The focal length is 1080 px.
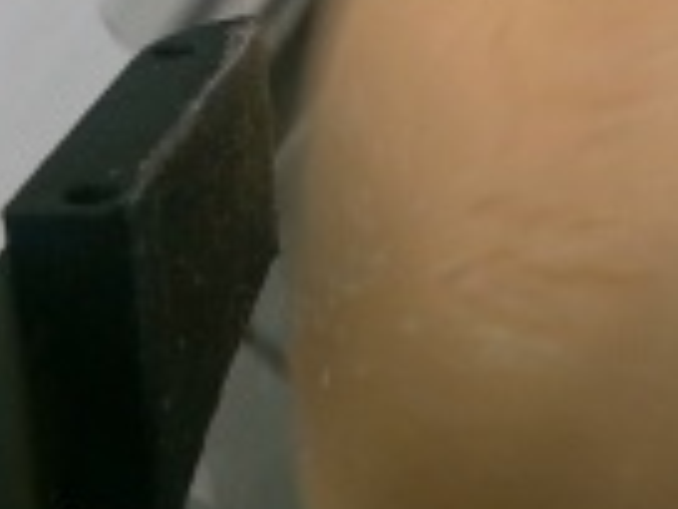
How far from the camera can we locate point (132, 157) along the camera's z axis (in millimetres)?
77

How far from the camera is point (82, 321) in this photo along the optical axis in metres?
0.075

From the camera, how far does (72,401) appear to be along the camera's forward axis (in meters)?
0.078

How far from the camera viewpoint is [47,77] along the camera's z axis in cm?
18.5

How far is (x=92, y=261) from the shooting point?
0.239 ft

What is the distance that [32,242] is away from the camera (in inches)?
2.86

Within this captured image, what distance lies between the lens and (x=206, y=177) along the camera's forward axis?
0.085 m

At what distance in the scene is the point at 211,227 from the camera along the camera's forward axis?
8.6cm

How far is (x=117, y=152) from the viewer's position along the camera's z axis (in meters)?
0.078
